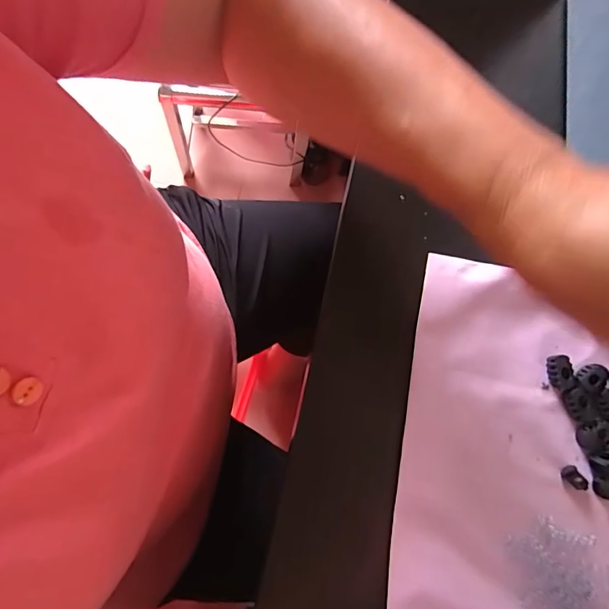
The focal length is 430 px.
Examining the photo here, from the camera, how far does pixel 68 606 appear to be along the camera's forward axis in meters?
0.191

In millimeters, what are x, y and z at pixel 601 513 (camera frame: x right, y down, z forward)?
(186, 133, 294)

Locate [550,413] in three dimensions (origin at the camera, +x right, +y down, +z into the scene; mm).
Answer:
(162, 73, 306)

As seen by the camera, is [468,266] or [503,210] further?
[468,266]

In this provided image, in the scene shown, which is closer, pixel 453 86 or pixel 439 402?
pixel 453 86

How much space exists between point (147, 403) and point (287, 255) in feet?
1.188

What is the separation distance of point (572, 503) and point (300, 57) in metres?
0.319

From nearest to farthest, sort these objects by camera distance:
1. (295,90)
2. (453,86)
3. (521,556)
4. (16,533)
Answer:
(16,533), (453,86), (295,90), (521,556)

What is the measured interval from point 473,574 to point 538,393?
0.402 ft

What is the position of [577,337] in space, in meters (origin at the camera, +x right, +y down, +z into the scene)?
(0.187, 0.022, 0.318)

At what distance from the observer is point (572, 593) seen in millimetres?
280

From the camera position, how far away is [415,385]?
297 mm

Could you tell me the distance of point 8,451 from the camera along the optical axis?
0.167 m

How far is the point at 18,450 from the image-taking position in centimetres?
16.9

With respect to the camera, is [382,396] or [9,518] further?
[382,396]

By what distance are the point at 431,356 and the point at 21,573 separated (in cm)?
25.3

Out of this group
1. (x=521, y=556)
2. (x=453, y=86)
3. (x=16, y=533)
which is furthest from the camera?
(x=521, y=556)

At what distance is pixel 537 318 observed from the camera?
0.318 m

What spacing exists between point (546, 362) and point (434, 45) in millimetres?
219

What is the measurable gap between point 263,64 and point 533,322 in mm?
250

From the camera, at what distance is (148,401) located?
0.717 feet

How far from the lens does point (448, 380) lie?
0.989 ft

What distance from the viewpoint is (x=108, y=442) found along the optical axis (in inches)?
7.72
